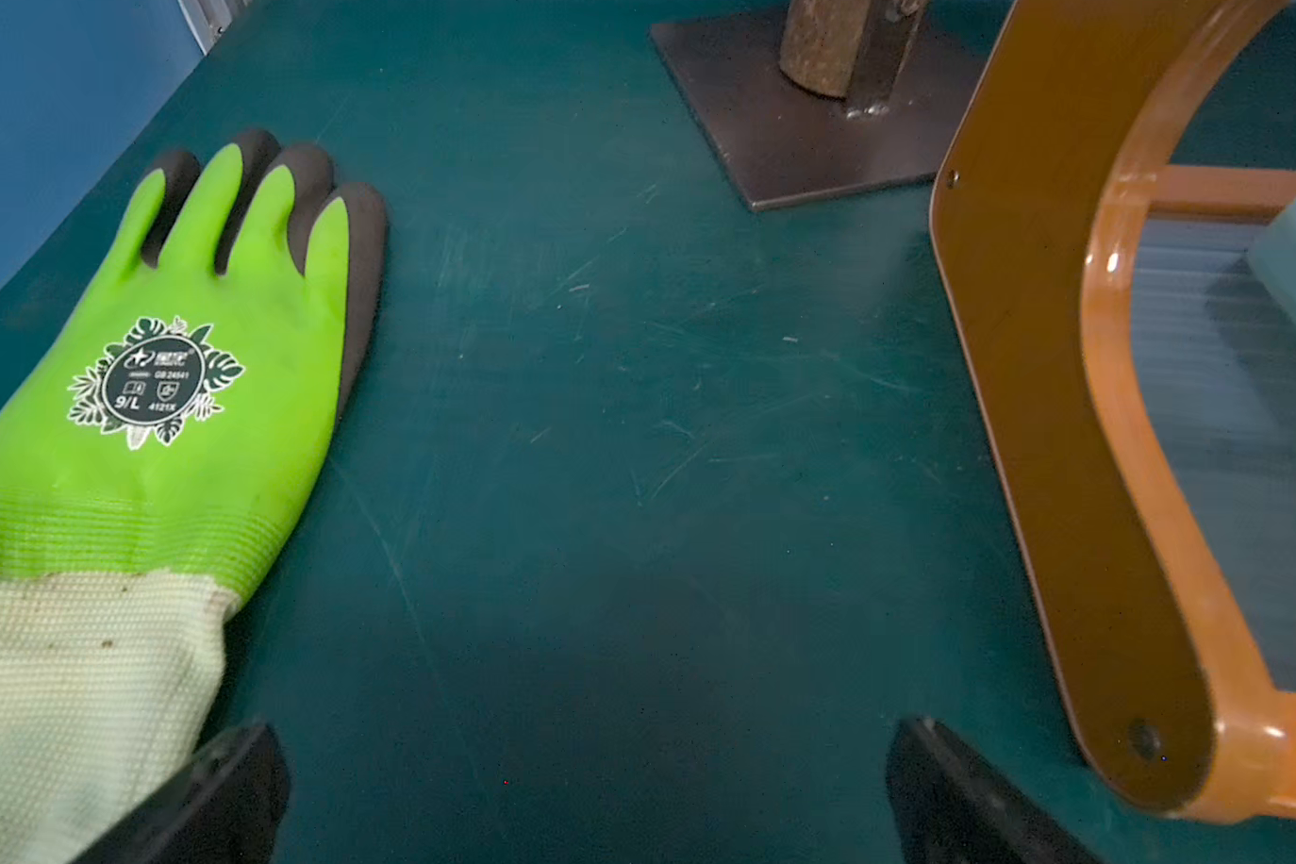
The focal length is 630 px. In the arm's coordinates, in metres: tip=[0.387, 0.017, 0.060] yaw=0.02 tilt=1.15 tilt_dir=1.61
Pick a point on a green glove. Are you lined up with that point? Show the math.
Green glove: at (162, 395)
Where the gripper would land if lowered straight down: (599, 776)
Offset right in the picture ≈ -0.127 m
Offset up in the picture ≈ 0.089 m
Picture right, in the arm's axes = (cos(yaw), sin(yaw)) = (cos(0.02), sin(0.02)) = (1.000, 0.020)
Picture up, in the arm's axes = (-sin(yaw), cos(yaw)) = (-0.020, 1.000)
Move = offset right × picture right + offset up × picture up = -0.127 × (1.000, 0.020) + 0.089 × (-0.020, 1.000) = (-0.129, 0.086) m
Goal = tip + move = (0.387, 0.017) + (-0.129, 0.086) = (0.258, 0.103) m
Distance to move = √((-0.129)² + 0.086²) = 0.155 m
Lined up (within 0.02 m)? 0.155 ≥ 0.02, so no
